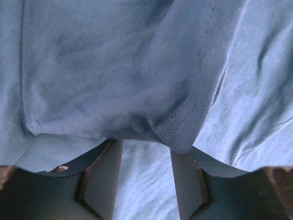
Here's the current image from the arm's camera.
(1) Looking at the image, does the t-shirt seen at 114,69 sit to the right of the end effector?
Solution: No.
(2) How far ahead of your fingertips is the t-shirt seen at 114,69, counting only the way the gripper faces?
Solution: 0.019 m.
